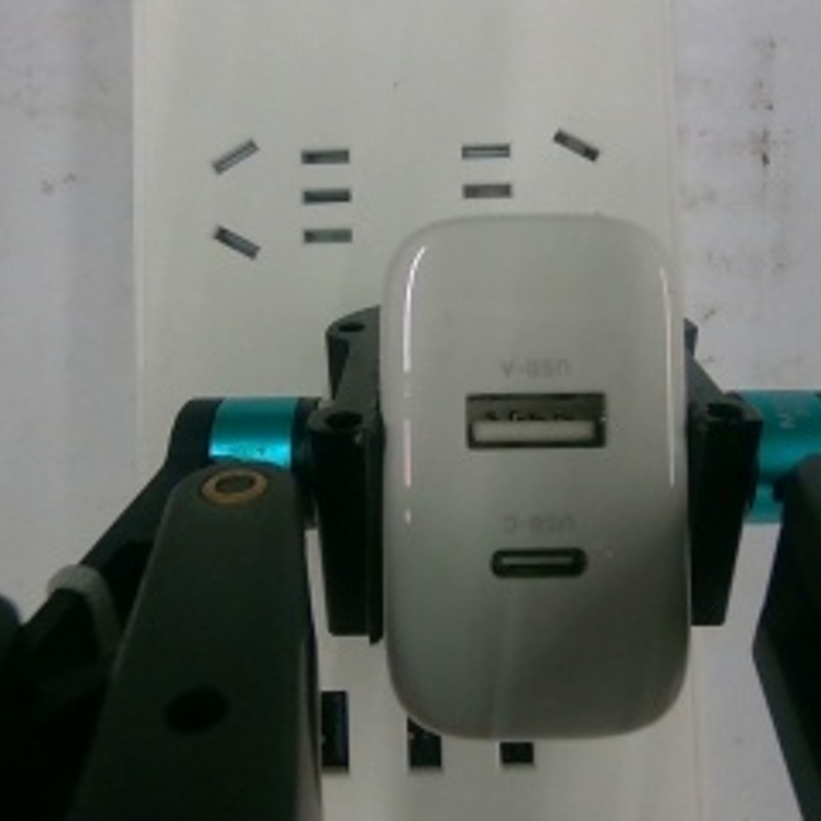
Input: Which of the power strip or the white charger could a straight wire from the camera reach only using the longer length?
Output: the power strip
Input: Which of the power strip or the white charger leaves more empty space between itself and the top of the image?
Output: the white charger
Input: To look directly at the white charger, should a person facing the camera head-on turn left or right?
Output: left
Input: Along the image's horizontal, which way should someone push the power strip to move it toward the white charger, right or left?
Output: right
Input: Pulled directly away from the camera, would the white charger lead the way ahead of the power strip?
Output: no
